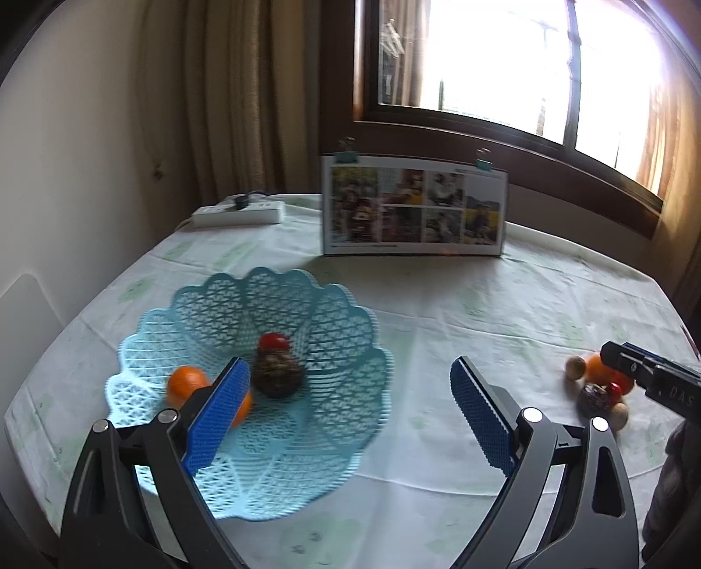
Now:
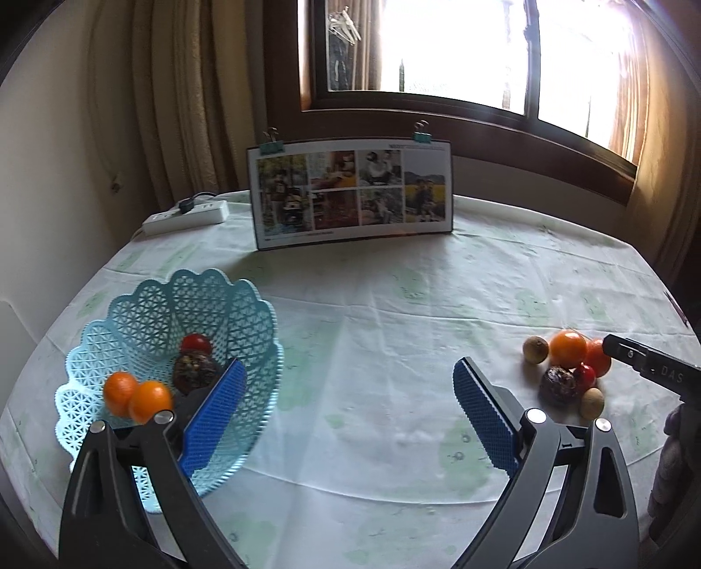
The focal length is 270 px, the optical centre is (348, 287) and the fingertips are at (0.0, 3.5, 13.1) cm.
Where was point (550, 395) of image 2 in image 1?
[587, 406]
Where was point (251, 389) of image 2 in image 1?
[339, 391]
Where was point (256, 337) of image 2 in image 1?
[347, 341]
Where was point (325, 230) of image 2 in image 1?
[390, 243]
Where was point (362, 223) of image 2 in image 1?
[424, 240]
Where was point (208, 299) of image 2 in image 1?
[289, 299]
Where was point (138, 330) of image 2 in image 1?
[203, 323]
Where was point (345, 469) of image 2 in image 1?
[427, 466]
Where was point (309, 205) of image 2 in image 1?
[377, 217]
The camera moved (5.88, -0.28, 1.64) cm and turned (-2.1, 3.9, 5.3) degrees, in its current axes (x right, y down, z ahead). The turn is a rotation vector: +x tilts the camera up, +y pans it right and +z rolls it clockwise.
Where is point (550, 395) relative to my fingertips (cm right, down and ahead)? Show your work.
Same point in image 1: (587, 406)
Lens distortion: too large to triangulate
Depth by eye ≈ 16.3 cm
Right of the camera ≈ 16.8 cm
Down from the camera ≈ 8.9 cm
Offset = (right, down, depth) − fingertips = (16.8, 8.9, 16.3) − (0.0, 3.5, 13.1) = (16.8, 5.4, 3.2) cm
Is that point where the fingertips would close? no
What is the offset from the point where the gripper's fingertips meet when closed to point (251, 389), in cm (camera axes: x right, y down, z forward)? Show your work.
Same point in image 1: (339, 391)
Lens distortion: too large to triangulate
Depth by eye ≈ 17.7 cm
Right of the camera ≈ -7.0 cm
Down from the camera ≈ 7.4 cm
Offset = (right, down, depth) − fingertips = (-7.0, 7.4, 17.7) − (0.0, 3.5, 13.1) = (-7.0, 3.9, 4.6) cm
Is that point where the fingertips would close? no
